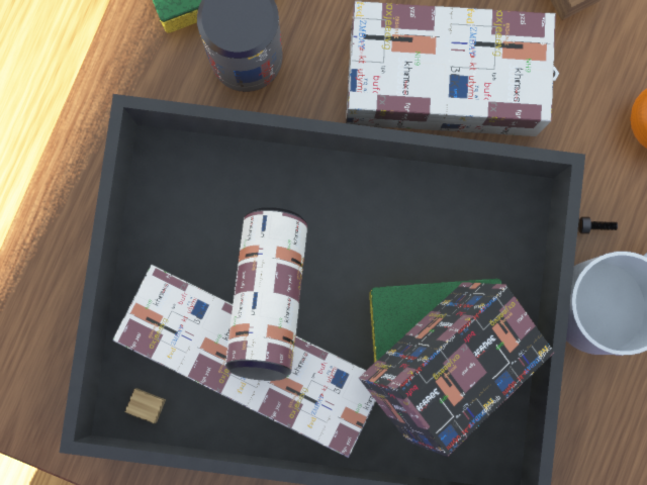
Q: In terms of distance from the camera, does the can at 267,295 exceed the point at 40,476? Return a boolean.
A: False
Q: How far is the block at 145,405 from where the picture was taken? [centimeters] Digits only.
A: 95
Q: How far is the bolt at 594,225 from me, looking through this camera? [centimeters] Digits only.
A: 98
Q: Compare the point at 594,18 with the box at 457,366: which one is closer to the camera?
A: box at 457,366
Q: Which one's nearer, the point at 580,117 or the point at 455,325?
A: point at 455,325
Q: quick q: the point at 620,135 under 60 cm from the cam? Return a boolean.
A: False
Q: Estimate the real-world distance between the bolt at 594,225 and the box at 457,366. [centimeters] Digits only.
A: 23
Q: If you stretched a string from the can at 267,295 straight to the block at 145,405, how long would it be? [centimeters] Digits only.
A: 17
